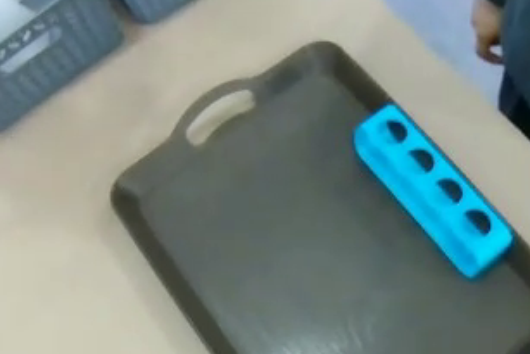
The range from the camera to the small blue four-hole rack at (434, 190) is 55.4 cm.
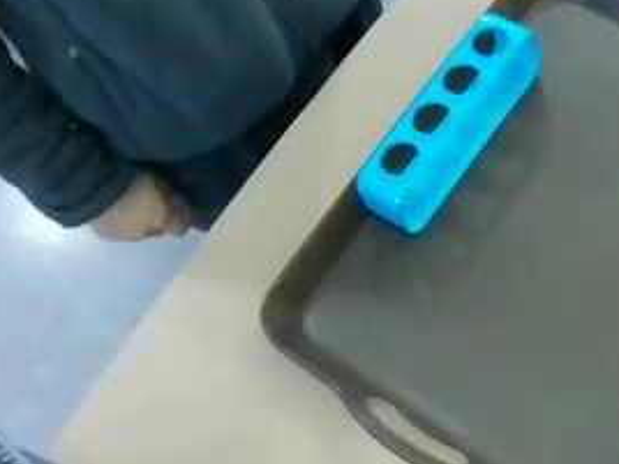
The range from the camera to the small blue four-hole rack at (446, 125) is 57.6 cm.
